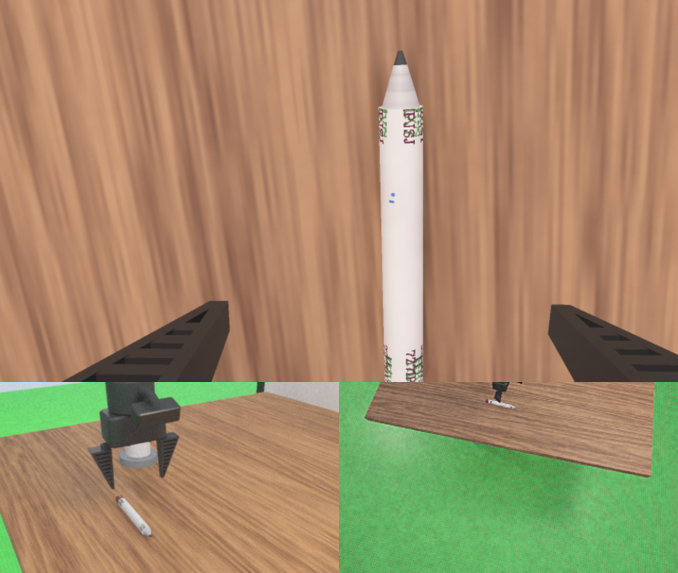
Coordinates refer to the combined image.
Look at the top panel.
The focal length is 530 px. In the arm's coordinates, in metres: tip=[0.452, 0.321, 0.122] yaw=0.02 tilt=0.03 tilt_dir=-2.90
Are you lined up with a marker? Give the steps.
Marker: at (401, 225)
Where the gripper would land: (379, 224)
Gap right in the image ≈ 0.008 m
Gap up in the image ≈ 0.005 m
Image right, in the arm's axes = (cos(yaw), sin(yaw)) = (cos(0.02), sin(0.02)) = (1.000, 0.020)
Image up, in the arm's axes = (-sin(yaw), cos(yaw)) = (-0.020, 1.000)
Move = gap right · image right + gap up · image up = 0.008 · (1.000, 0.020) + 0.005 · (-0.020, 1.000) = (0.008, 0.005) m
New position = tip + move = (0.452, 0.321) + (0.008, 0.005) = (0.460, 0.326) m
Length of the move = √(0.008² + 0.005²) = 0.009 m
Lined up (within 0.02 m)? 0.009 < 0.02, so yes
